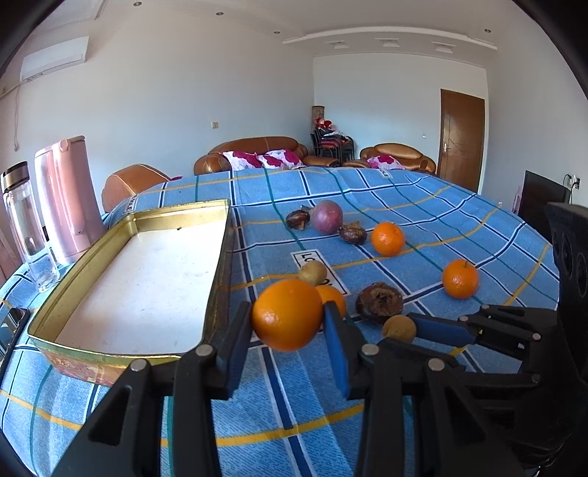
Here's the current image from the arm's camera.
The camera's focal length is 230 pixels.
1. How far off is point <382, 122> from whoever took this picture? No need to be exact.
134 in
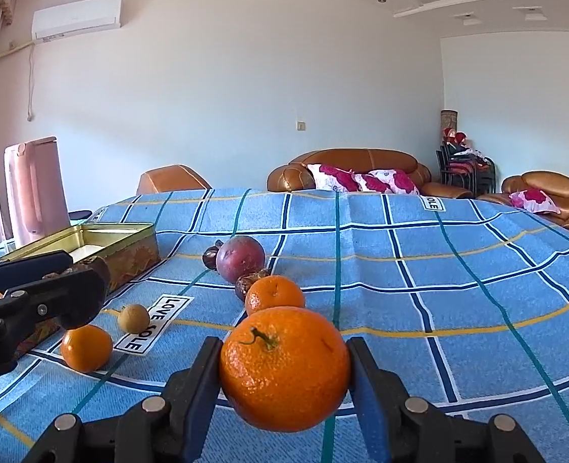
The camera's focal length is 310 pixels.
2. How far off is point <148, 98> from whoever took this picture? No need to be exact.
90 in
